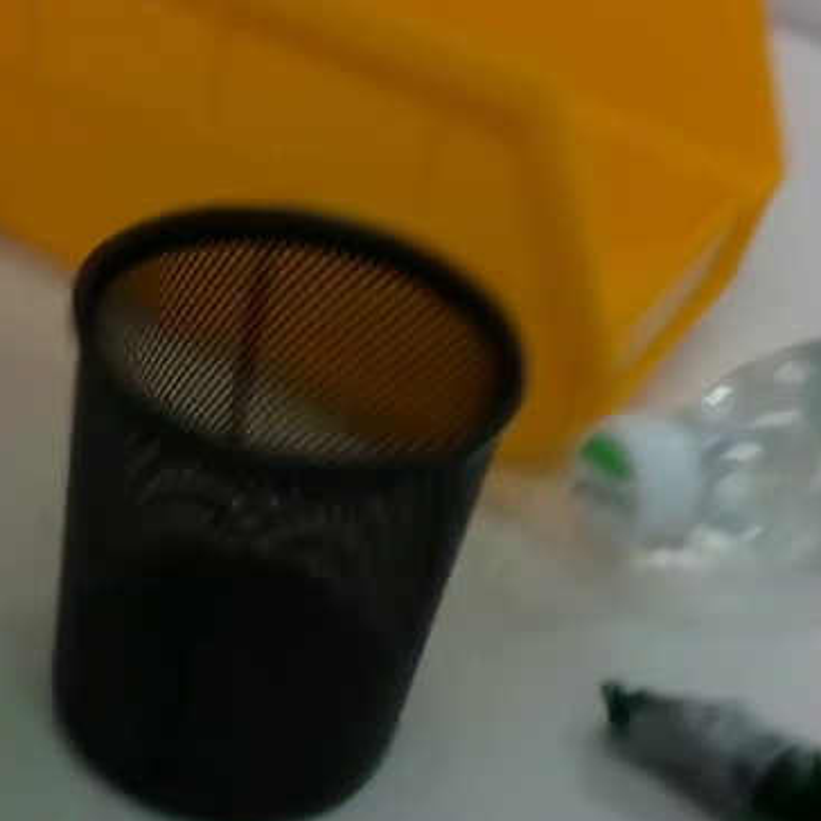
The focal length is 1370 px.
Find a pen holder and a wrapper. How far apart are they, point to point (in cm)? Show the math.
Pen holder: pixel (255, 562), depth: about 23.4 cm
Wrapper: pixel (788, 781), depth: about 29.0 cm
Gap across the image: about 12.2 cm
Depth gap = 29.0 - 23.4 = 5.6 cm
Total distance = sqrt(gap across the image^2 + depth gap^2) = sqrt(12.2^2 + 5.6^2) = 13.4 cm
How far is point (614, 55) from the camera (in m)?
0.42
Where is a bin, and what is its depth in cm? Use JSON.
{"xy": [413, 136], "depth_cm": 33.6}
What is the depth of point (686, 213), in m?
0.43
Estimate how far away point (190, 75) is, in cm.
36.3
